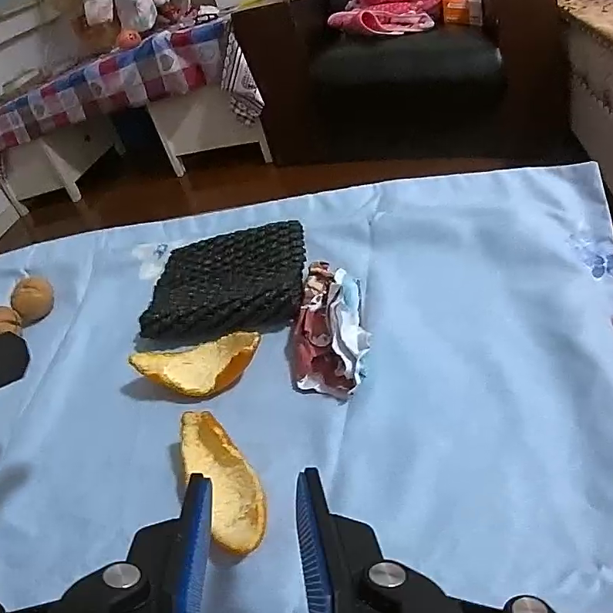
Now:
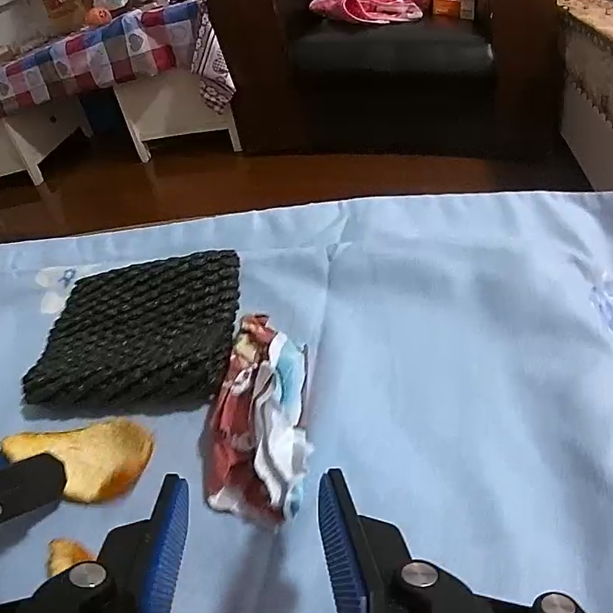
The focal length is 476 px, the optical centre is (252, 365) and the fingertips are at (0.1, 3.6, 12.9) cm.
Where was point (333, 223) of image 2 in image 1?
[370, 200]
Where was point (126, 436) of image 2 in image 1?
[229, 350]
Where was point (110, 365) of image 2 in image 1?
[213, 301]
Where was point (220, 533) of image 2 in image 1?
[306, 406]
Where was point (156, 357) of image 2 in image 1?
[249, 293]
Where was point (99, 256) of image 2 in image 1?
[184, 234]
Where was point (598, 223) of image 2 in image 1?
[573, 187]
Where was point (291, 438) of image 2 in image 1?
[356, 331]
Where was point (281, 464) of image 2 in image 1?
[351, 346]
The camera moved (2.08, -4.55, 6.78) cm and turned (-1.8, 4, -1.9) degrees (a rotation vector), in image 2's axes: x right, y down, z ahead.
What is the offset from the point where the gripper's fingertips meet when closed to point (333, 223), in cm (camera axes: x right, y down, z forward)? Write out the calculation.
Same point in image 1: (370, 200)
Lens distortion: too large to triangulate
Estimated depth ≈ 23.1 cm
Right of the camera ≈ 4.1 cm
Down from the camera ≈ -7.2 cm
From the fingertips = (right, down, depth) − fingertips = (4.1, -7.2, 23.1) − (0.1, 3.6, 12.9) = (4.0, -10.8, 10.2) cm
Between the fingers? no
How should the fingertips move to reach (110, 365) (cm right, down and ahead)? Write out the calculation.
Same point in image 1: (213, 301)
Lens distortion: small
Corrected for the turn = (213, 301) rotated by (1.8, -4, 1.9) degrees = (181, 283)
Parallax in y = 283 − 365 = -82 px
Pixels from centre = 283 − 365 = -82 px
Depth = (focal length × move down − pixels from centre × move ahead) / parallax = (476 × (-4.55) − (-82) × 6.78) / (-82) = (-2165.8 − (-555.96)) / (-82) = -1609.84 / (-82) = 19.6 cm
Right of the camera ≈ -6.0 cm
Down from the camera ≈ 0.0 cm
From the fingertips = (right, down, depth) − fingertips = (-6.0, 0.0, 19.6) − (0.1, 3.6, 12.9) = (-6.1, -3.6, 6.7) cm
Between the fingers? no
